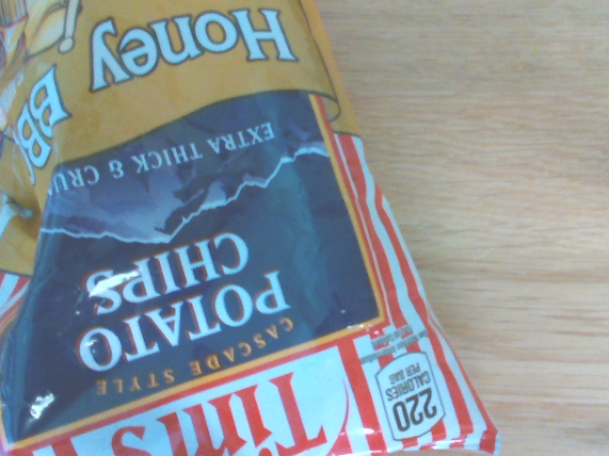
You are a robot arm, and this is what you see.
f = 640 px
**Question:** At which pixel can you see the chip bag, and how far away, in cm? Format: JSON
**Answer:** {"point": [201, 259], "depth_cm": 14.5}

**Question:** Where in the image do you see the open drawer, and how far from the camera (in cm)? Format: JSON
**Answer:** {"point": null, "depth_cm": null}

